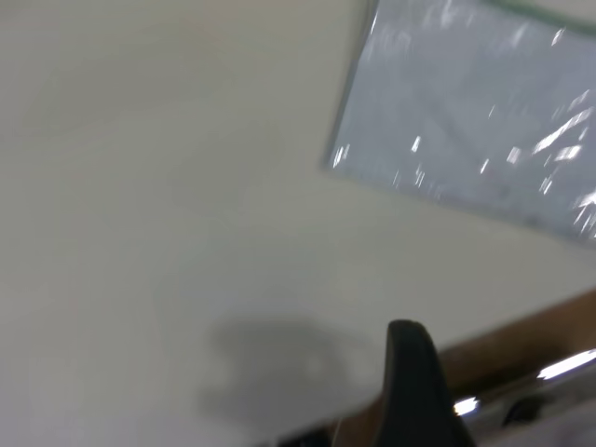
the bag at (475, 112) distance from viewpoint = 60 cm
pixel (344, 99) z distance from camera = 60 cm
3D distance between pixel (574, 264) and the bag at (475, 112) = 18 cm
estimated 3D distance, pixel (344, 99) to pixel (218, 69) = 14 cm
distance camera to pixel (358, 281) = 57 cm
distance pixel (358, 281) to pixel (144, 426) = 25 cm
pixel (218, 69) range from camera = 60 cm
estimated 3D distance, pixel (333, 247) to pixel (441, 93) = 20 cm
